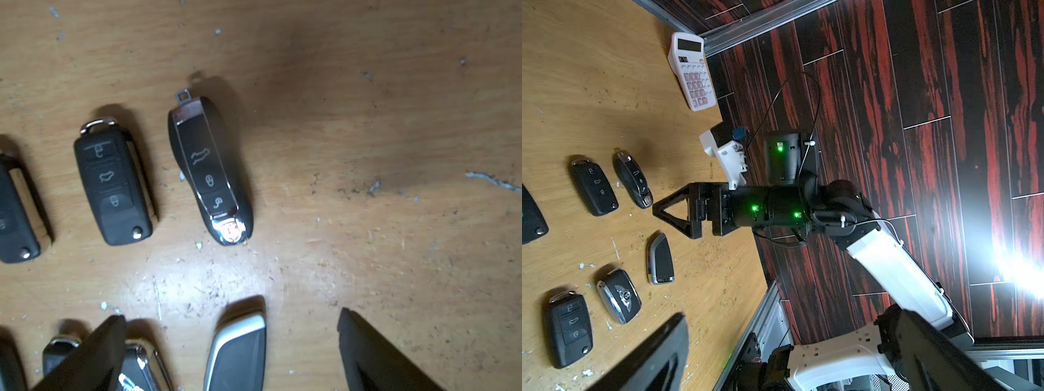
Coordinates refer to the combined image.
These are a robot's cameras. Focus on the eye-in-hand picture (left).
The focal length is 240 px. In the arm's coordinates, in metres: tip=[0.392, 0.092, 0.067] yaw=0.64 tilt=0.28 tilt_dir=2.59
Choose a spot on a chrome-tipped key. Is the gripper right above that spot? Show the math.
Chrome-tipped key: pixel (209, 171)
Spot straight below the gripper: (237, 255)
Offset right in the picture ≈ -0.014 m
Offset up in the picture ≈ 0.053 m
Picture right, in the arm's axes = (cos(yaw), sin(yaw)) = (cos(0.64), sin(0.64)) = (0.802, 0.597)
Picture up, in the arm's axes = (-sin(yaw), cos(yaw)) = (-0.597, 0.802)
Move = offset right × picture right + offset up × picture up = -0.014 × (0.802, 0.597) + 0.053 × (-0.597, 0.802) = (-0.043, 0.034) m
New position = tip + move = (0.392, 0.092) + (-0.043, 0.034) = (0.349, 0.126) m
Distance to move = √((-0.043)² + 0.034²) = 0.055 m
Lined up (within 0.02 m)? 0.055 ≥ 0.02, so no
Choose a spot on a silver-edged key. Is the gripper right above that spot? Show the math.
Silver-edged key: pixel (235, 359)
Spot straight below the gripper: (237, 255)
Offset right in the picture ≈ 0.000 m
Offset up in the picture ≈ -0.061 m
Picture right, in the arm's axes = (cos(yaw), sin(yaw)) = (cos(0.64), sin(0.64)) = (0.802, 0.597)
Picture up, in the arm's axes = (-sin(yaw), cos(yaw)) = (-0.597, 0.802)
Move = offset right × picture right + offset up × picture up = 0.000 × (0.802, 0.597) + (-0.061) × (-0.597, 0.802) = (0.036, -0.049) m
New position = tip + move = (0.392, 0.092) + (0.036, -0.049) = (0.428, 0.043) m
Distance to move = √(0.036² + (-0.049)²) = 0.061 m
Lined up (within 0.02 m)? 0.061 ≥ 0.02, so no
